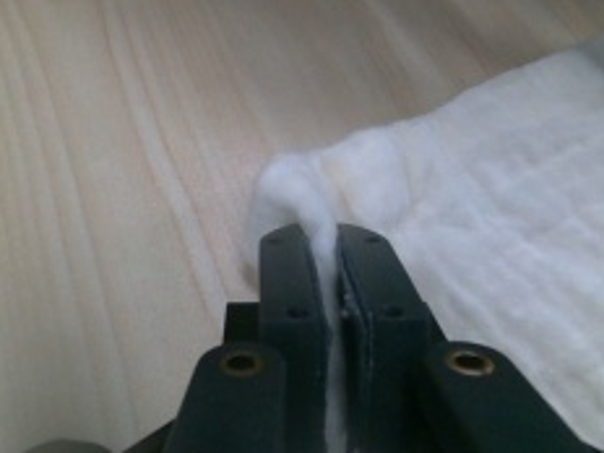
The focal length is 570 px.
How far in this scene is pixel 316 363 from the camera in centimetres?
7.5

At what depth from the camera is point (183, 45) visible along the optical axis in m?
0.150

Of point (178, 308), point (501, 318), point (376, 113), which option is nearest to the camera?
point (501, 318)

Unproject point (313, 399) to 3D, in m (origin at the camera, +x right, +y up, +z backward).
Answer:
(0.001, -0.023, -0.076)

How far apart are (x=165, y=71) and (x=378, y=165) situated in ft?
0.225

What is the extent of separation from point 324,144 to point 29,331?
76mm

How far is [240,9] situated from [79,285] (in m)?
0.087

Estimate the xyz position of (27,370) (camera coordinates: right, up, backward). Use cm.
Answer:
(-5.5, -2.9, -10.9)

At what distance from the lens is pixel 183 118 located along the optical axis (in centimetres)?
13.8

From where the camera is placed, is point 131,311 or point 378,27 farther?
point 378,27

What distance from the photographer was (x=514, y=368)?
68mm

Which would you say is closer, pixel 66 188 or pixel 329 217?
pixel 329 217

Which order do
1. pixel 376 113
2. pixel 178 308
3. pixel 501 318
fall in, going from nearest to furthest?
1. pixel 501 318
2. pixel 178 308
3. pixel 376 113

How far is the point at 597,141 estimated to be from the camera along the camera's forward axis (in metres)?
0.130

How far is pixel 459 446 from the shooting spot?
59mm

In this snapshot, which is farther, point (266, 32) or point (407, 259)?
point (266, 32)

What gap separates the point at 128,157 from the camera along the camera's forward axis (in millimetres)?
133

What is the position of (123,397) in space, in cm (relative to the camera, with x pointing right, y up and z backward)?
(-3.4, -3.3, -10.6)

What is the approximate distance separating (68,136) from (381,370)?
10.1 cm

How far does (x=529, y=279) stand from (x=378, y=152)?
3.6cm

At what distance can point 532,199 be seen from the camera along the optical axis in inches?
4.03

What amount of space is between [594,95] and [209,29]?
0.097 m

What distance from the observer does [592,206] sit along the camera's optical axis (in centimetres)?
10.2
